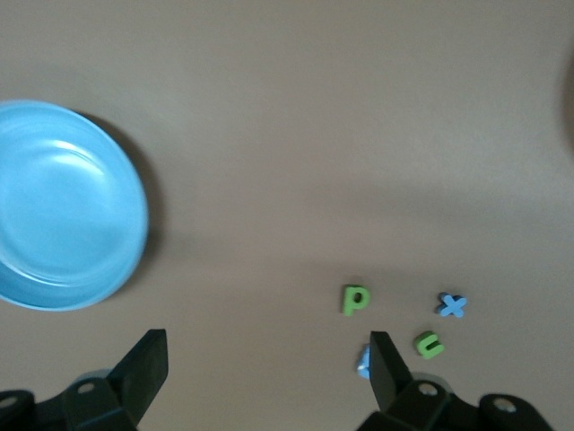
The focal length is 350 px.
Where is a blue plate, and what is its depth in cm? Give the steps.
Location: (74, 208)
Edges: (73, 112), (73, 308)
Apparent size = 308 - 112 = 196 px
Physical size ≈ 18.4 cm
Depth = focal length · physical size / apparent size = 350 · 18.4 / 196 = 32.9 cm
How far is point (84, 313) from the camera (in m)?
0.363
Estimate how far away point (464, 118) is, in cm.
33.3
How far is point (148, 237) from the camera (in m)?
0.350
